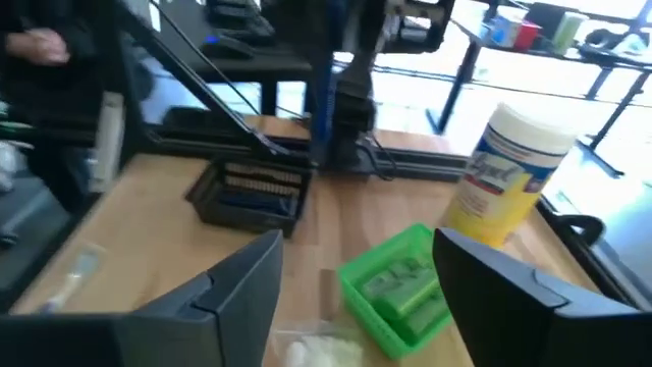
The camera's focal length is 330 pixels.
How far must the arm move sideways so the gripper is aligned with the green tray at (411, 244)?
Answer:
right 8.8 cm
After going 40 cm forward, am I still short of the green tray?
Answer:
no
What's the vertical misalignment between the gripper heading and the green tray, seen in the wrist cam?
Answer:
down 16.4 cm
